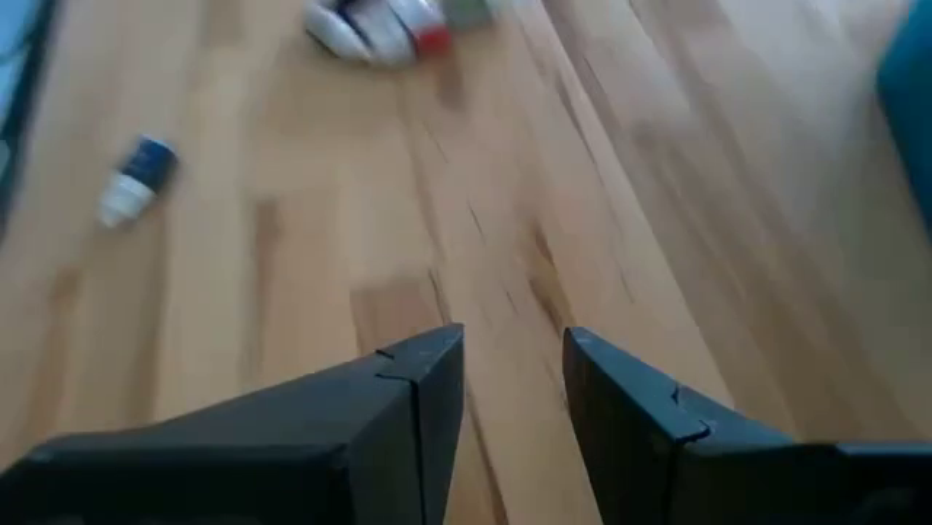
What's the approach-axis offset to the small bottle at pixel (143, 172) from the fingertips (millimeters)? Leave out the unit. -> 145
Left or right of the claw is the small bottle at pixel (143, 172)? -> left
